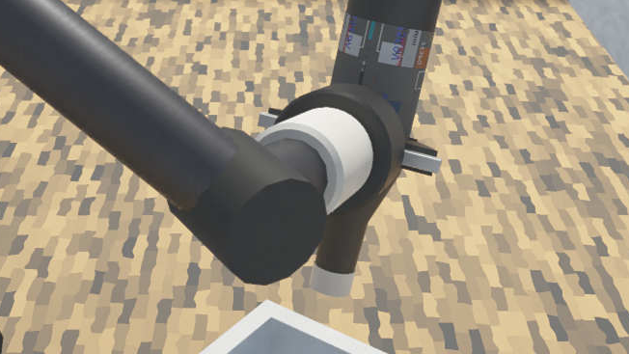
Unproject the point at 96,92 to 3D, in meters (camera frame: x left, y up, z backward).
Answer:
(0.094, 0.037, -0.422)

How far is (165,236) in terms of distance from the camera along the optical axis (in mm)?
839

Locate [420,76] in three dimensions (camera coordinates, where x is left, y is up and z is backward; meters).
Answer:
(-0.069, 0.065, -0.645)

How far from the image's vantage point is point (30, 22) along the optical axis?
1.383ft

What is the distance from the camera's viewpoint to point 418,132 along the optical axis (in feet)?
3.390

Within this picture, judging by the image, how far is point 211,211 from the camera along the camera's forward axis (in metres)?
0.417

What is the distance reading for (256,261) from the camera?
1.388 feet

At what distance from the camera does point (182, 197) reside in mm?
429

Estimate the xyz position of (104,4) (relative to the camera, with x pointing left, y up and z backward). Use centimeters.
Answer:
(28.7, 23.7, -134.1)

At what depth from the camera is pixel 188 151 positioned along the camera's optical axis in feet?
1.389

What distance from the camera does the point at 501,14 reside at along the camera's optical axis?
53.55 inches

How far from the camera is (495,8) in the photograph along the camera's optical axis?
1.384 m
